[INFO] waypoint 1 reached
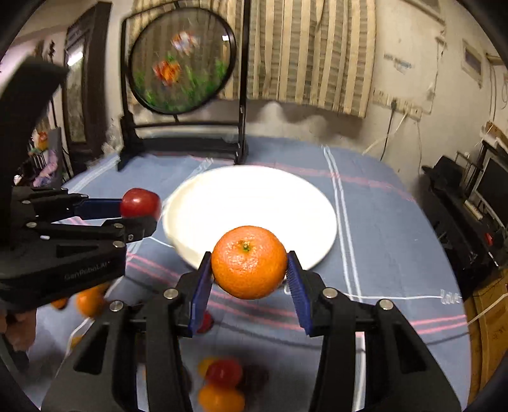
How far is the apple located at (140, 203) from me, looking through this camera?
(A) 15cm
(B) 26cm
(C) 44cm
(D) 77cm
(A)

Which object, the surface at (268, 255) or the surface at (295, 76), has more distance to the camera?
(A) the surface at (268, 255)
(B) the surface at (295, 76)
(B)

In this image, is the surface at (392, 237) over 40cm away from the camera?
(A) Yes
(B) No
(B)

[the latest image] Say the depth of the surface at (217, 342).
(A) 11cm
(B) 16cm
(B)

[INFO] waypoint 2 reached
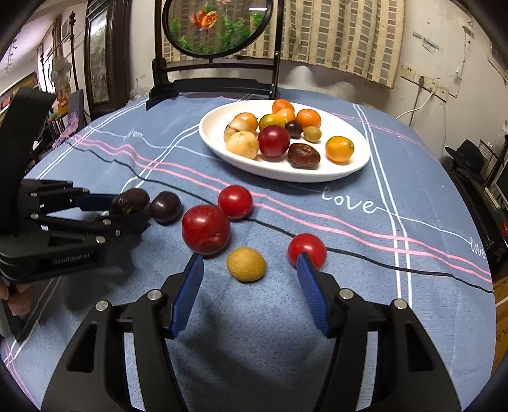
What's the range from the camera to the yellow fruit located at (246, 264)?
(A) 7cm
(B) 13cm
(B)

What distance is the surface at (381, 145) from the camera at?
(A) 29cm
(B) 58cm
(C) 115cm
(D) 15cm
(A)

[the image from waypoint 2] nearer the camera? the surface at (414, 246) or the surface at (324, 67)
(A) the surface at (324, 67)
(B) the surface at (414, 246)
(B)

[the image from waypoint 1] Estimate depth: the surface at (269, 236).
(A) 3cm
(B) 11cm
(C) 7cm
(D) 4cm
(B)

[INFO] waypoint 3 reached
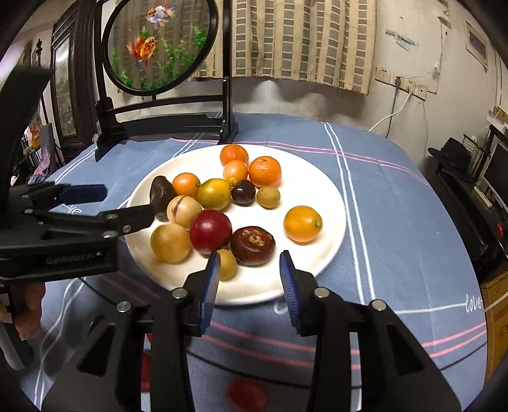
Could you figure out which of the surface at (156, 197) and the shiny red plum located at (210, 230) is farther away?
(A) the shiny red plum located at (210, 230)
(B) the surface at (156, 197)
(B)

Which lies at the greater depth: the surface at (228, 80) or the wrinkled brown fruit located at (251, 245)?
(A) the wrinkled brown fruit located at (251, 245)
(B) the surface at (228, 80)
(B)

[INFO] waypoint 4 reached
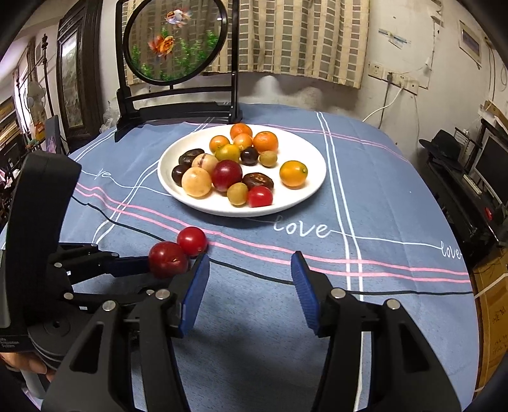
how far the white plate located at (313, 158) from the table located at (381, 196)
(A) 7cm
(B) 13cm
(B)

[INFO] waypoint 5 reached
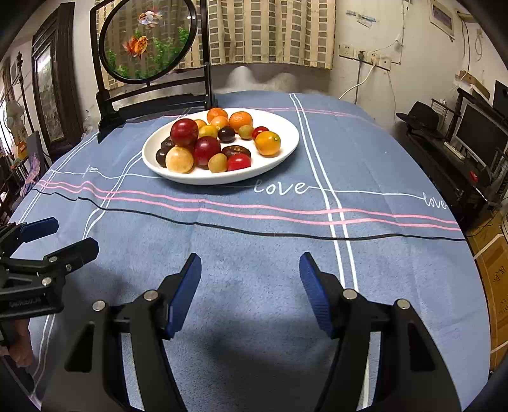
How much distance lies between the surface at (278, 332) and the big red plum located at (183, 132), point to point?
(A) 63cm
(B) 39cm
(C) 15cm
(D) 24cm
(D)

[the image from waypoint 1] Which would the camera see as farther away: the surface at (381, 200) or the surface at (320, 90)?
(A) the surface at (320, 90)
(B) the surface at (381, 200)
(A)

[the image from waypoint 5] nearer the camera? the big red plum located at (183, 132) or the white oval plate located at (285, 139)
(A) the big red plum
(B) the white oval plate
(A)

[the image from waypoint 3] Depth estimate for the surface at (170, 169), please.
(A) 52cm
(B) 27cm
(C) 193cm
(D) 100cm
(B)

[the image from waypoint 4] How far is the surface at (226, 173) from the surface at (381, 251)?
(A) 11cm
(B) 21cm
(B)

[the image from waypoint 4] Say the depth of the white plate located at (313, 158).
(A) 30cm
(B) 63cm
(A)

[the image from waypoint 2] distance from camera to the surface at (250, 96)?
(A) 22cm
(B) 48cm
(B)

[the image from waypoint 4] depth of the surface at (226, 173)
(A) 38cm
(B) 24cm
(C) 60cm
(B)

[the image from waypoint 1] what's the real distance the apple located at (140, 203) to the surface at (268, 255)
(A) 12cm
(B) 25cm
(A)

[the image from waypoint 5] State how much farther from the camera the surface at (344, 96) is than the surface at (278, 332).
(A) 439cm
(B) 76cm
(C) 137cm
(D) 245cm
(B)

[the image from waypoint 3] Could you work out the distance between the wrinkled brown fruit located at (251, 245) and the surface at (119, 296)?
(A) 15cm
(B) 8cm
(A)

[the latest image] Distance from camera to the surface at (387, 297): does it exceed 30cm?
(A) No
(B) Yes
(A)

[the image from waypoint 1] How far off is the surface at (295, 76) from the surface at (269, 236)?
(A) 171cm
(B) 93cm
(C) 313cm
(B)

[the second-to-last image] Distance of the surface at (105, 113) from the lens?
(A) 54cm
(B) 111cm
(B)

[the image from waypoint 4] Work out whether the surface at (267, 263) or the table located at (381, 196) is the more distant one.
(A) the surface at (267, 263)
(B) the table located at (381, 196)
(B)

